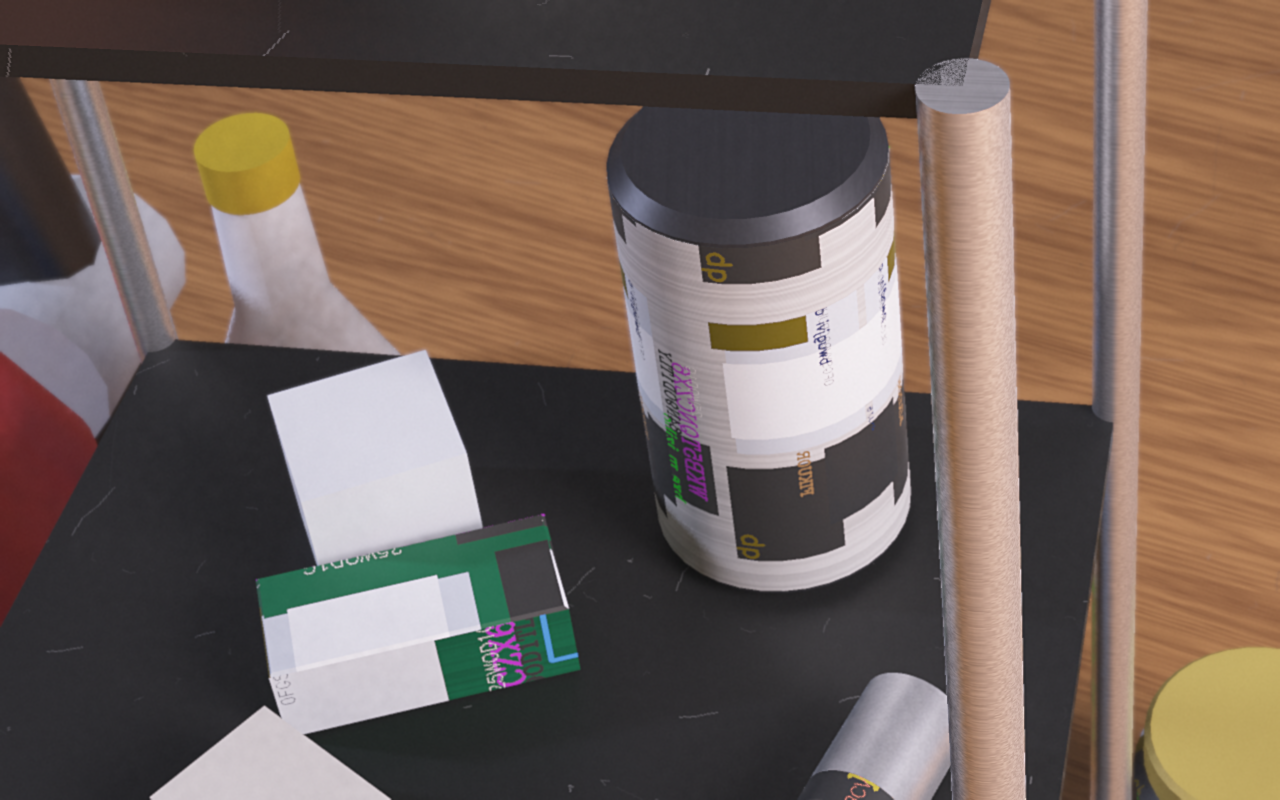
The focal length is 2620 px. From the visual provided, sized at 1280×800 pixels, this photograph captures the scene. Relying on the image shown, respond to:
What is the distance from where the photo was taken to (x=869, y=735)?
59.7 cm

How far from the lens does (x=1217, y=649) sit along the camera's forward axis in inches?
39.75

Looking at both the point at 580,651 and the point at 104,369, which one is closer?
the point at 580,651

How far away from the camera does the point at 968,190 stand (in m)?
0.36

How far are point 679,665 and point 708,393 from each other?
0.249 feet

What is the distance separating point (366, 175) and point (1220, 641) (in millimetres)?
500

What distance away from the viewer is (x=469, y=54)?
370 millimetres

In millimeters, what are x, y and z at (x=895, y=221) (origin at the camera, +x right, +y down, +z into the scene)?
(119, -83, 1222)

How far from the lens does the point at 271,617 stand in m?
0.65

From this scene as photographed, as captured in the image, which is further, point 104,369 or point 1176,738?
point 104,369

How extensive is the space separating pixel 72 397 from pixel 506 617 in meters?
0.43

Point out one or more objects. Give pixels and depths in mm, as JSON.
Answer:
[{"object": "can", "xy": [765, 338], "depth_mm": 605}, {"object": "box", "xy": [416, 625], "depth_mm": 641}]

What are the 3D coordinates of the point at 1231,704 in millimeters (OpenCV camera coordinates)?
(191, 98, 848)

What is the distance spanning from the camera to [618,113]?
4.296 ft

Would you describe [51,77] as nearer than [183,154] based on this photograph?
Yes

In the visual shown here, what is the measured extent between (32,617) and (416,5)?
35.5 centimetres

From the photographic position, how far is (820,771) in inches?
23.45

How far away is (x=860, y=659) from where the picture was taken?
2.128 ft
